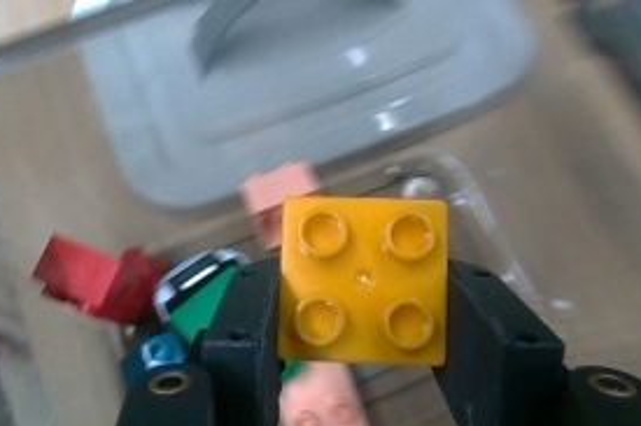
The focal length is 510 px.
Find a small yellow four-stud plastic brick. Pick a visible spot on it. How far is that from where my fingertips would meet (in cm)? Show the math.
Where the fingertips would meet: pixel (349, 308), depth ≈ 11.2 cm
Small yellow four-stud plastic brick: pixel (362, 285), depth ≈ 10.2 cm
Forward = object depth − fingertip depth = 10.2 − 11.2 = -1.0 cm
Right of the fingertips ≈ 0.2 cm
Down from the fingertips ≈ -0.5 cm
Total distance = √(forward² + right² + down²) = √((-1.0)² + 0.2² + (-0.5)²) = 1.1 cm
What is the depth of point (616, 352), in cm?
24.5
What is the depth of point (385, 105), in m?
0.278
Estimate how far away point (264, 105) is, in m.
0.278
